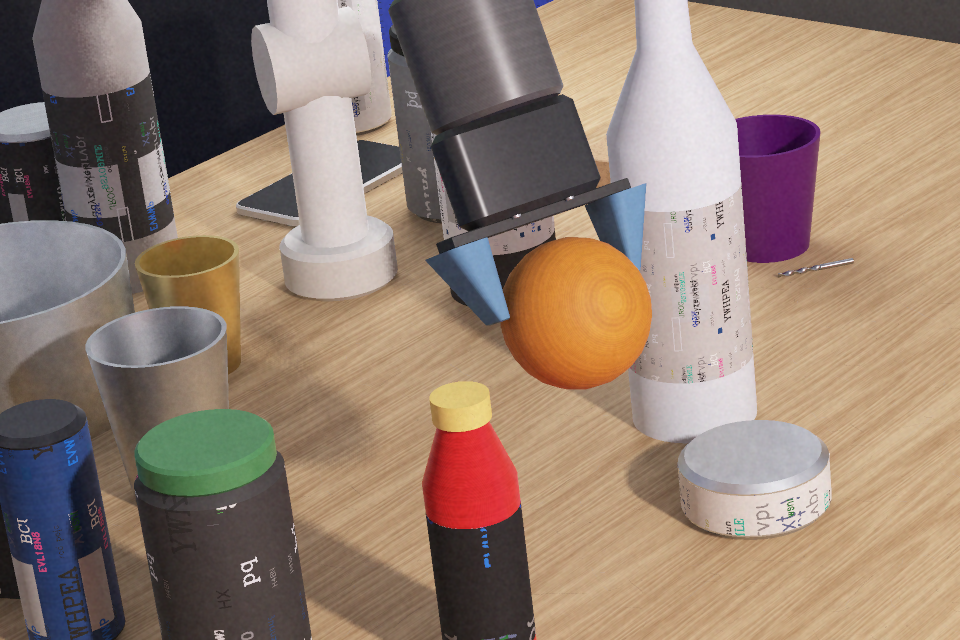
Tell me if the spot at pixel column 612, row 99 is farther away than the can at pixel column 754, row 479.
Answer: yep
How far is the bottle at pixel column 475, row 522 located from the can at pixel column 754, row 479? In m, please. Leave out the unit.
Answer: 0.21
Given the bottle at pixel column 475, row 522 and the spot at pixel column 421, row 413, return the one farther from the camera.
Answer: spot at pixel column 421, row 413
